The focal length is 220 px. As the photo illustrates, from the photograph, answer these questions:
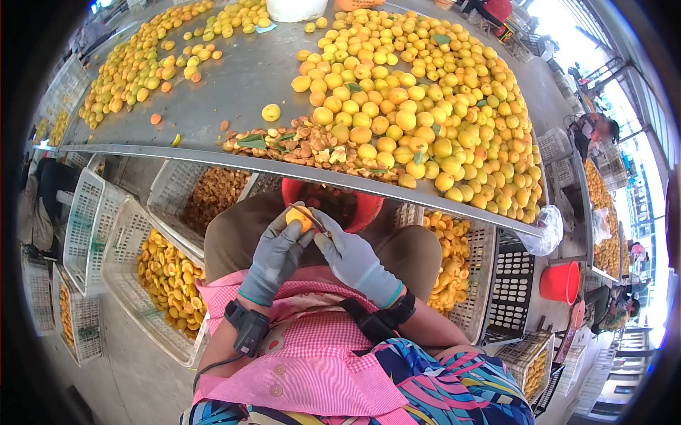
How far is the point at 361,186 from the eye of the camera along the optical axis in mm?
429

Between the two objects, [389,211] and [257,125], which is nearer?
[257,125]

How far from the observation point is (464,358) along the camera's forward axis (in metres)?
0.24

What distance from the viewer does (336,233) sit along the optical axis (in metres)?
0.33

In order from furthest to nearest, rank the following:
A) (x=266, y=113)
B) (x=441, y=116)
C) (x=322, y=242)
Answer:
(x=441, y=116)
(x=266, y=113)
(x=322, y=242)

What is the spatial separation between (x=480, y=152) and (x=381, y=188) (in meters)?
0.36

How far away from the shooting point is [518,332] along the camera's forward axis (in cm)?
66.3

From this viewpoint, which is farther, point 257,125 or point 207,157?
point 257,125

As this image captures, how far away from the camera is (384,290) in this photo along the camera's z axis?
0.31 metres

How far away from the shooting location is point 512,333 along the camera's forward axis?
688 millimetres

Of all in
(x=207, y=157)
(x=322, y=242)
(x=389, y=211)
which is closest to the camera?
(x=322, y=242)

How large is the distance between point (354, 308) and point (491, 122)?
68.5cm

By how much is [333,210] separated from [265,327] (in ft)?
1.81

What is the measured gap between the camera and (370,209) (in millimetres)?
664

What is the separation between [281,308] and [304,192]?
1.623 ft

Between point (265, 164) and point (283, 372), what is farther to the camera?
point (265, 164)

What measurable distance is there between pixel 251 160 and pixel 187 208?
0.54 metres

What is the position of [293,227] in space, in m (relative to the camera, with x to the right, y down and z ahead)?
(-0.087, 0.011, 0.326)

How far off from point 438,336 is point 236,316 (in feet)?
1.05

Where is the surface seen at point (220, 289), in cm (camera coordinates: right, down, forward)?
(-24.4, 13.2, 34.3)

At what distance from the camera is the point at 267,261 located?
0.31 meters

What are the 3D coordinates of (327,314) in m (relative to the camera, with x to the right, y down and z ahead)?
(-0.040, 0.167, 0.358)

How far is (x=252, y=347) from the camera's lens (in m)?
0.24
